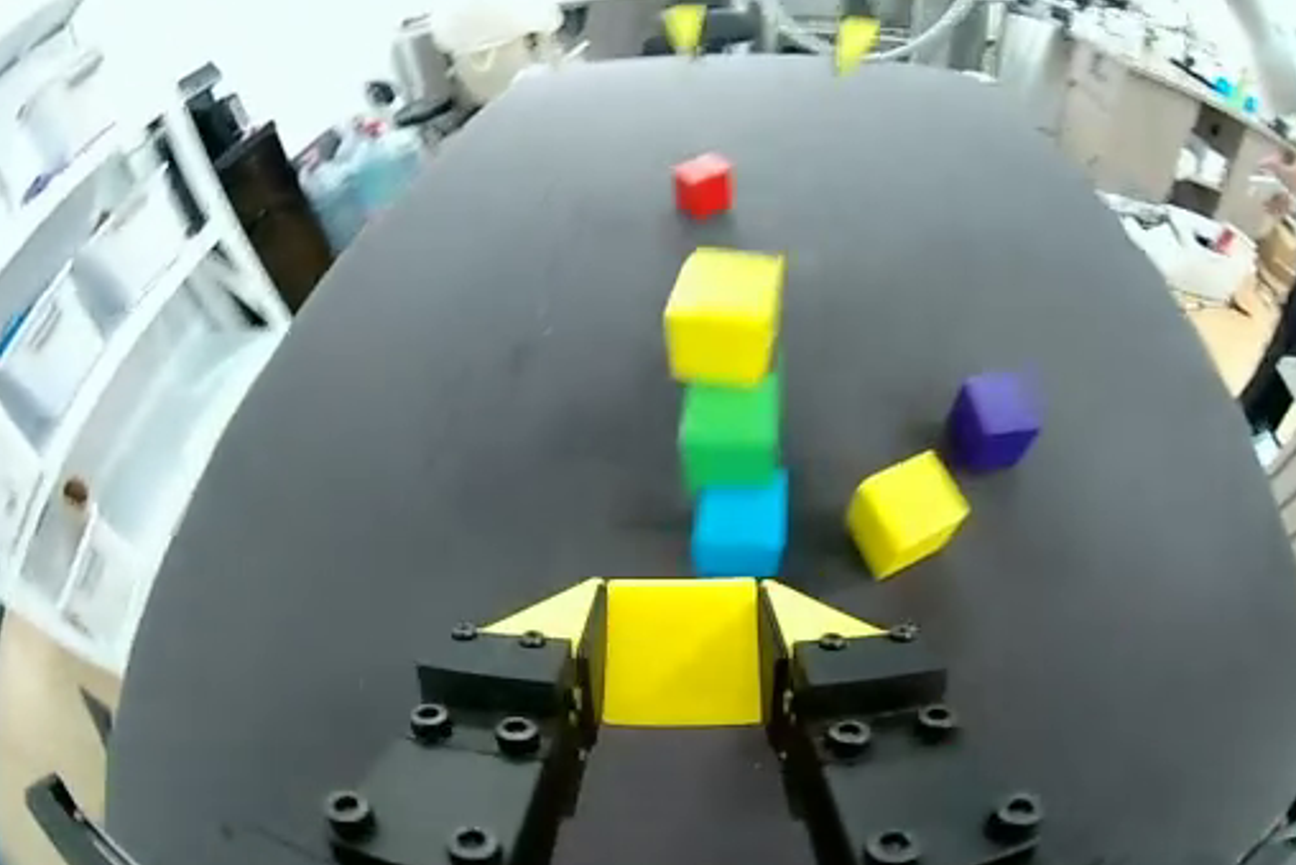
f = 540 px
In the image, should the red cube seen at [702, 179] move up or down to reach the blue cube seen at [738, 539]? Down.
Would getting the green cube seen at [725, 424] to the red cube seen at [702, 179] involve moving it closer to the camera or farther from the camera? Farther.
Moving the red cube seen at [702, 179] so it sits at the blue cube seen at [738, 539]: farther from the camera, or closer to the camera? Closer.
